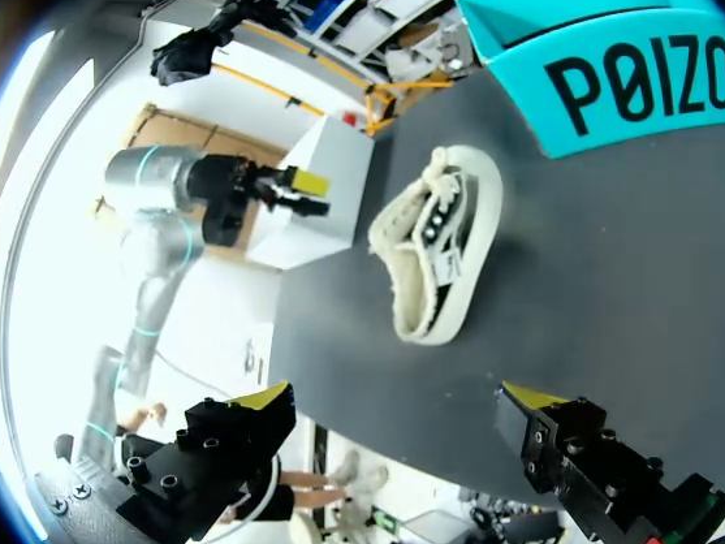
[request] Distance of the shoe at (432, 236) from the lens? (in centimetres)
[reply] approx. 26.7 cm
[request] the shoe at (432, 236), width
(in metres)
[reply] approx. 0.133 m
